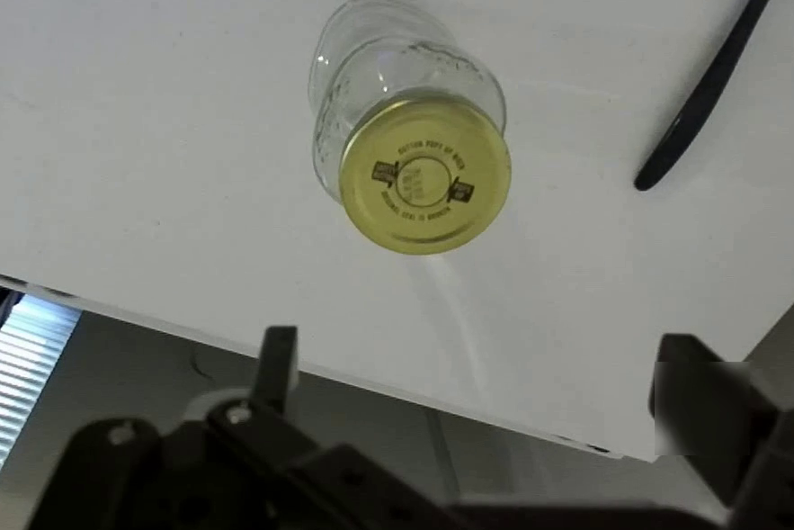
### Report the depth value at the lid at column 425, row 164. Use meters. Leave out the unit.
0.243

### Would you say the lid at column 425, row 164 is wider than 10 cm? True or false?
False

